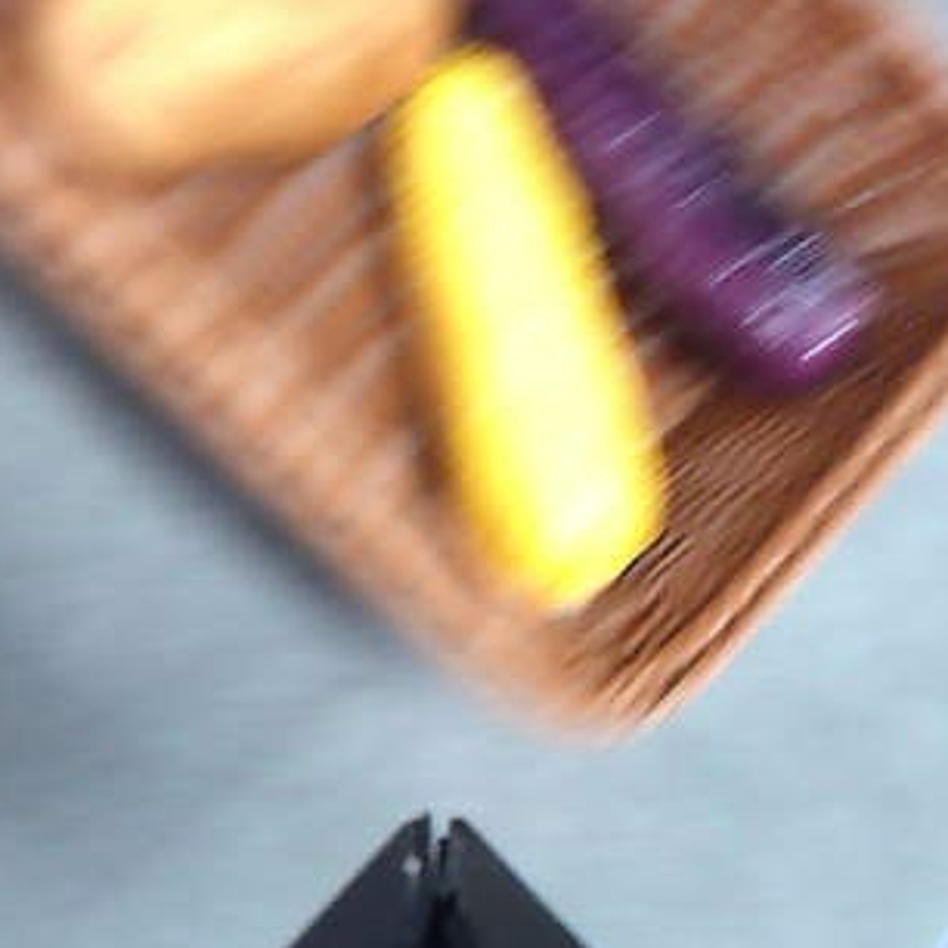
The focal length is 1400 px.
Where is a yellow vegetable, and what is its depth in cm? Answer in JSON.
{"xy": [531, 370], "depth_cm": 36.4}
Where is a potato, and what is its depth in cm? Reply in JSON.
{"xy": [243, 7], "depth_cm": 34.1}
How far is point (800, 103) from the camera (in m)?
0.401
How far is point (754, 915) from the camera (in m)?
0.402
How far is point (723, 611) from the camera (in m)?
0.339
